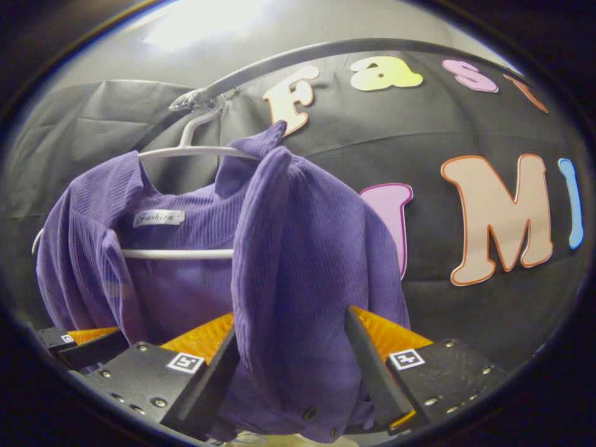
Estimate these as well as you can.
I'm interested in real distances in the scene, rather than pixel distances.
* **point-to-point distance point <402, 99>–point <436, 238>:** 16.3 inches
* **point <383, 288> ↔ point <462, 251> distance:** 11.9 inches
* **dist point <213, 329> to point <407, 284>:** 15.7 inches
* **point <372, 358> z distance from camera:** 2.6 inches
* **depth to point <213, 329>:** 3.8 inches
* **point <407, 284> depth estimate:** 14.2 inches
